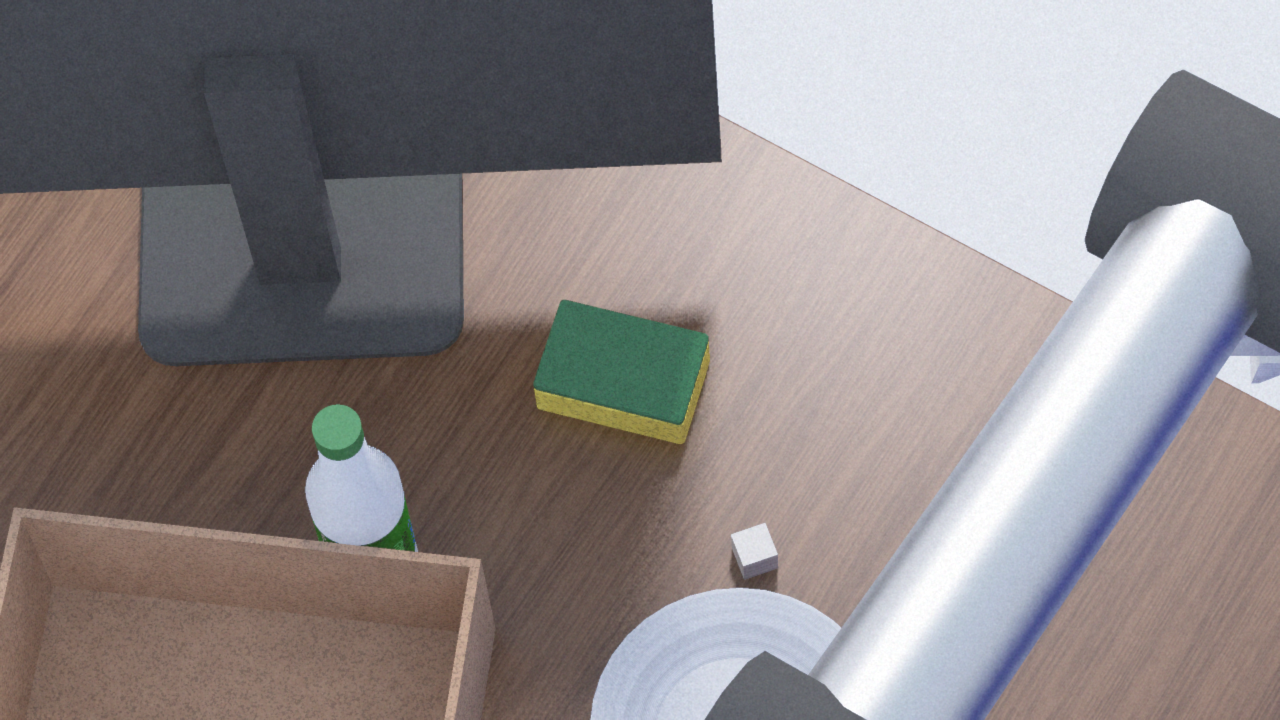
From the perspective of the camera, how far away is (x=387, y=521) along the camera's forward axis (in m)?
2.60

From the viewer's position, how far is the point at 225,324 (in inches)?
110.35

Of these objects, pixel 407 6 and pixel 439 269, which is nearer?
pixel 407 6

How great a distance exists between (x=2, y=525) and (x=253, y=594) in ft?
0.61

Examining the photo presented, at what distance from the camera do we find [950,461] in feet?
9.01

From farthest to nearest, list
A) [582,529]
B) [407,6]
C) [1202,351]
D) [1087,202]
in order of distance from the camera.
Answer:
1. [1087,202]
2. [582,529]
3. [407,6]
4. [1202,351]

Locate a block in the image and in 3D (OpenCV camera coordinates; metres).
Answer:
(754,551), at (0.074, 0.124, 2.701)

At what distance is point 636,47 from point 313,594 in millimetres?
415

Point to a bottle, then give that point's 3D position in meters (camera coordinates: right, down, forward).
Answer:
(355,487), at (-0.176, 0.079, 2.568)

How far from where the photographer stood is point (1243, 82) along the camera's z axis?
11.767 feet

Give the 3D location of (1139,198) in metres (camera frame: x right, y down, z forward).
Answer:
(0.256, -0.083, 2.134)

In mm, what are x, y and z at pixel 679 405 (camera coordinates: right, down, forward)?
(26, 30, 2731)

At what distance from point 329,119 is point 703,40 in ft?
0.84

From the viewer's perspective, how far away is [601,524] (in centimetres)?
273.9

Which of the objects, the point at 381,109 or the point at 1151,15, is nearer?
the point at 381,109

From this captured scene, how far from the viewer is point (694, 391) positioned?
2748mm

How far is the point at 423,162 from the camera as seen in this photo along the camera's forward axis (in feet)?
8.91

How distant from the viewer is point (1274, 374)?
233.0 centimetres

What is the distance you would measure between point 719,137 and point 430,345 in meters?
0.25
